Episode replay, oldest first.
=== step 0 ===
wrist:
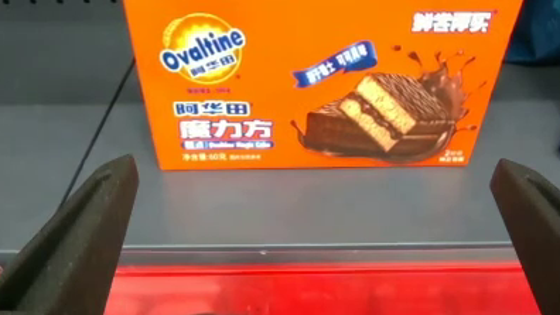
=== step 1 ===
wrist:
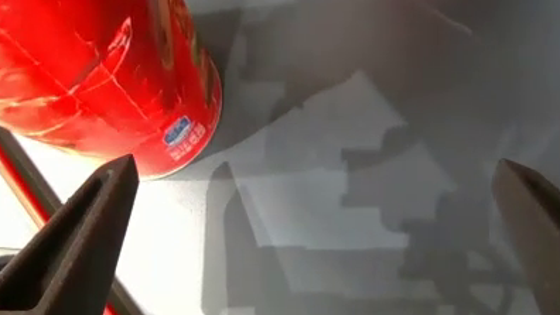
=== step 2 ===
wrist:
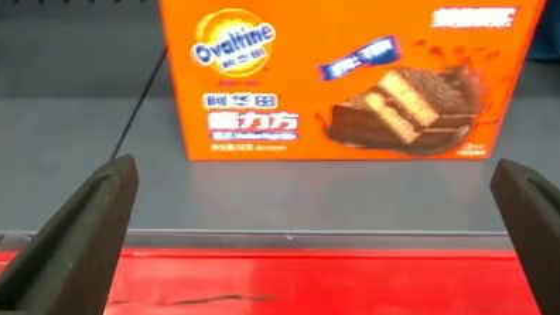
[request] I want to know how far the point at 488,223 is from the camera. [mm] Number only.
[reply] 240
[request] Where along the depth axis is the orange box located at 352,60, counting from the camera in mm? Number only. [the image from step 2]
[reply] 246
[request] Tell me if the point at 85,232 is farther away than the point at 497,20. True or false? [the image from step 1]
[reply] False.
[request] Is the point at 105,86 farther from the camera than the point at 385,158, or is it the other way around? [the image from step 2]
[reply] point at 105,86
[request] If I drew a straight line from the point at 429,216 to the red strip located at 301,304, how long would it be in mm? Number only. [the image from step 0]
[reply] 82
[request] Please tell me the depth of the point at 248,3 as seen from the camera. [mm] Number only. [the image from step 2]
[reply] 230
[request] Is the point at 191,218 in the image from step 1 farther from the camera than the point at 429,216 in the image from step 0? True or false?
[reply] False.
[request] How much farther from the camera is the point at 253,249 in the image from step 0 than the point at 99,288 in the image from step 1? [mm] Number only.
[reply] 132
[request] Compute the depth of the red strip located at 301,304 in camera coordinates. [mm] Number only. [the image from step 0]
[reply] 224
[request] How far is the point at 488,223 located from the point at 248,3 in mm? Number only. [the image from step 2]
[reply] 167
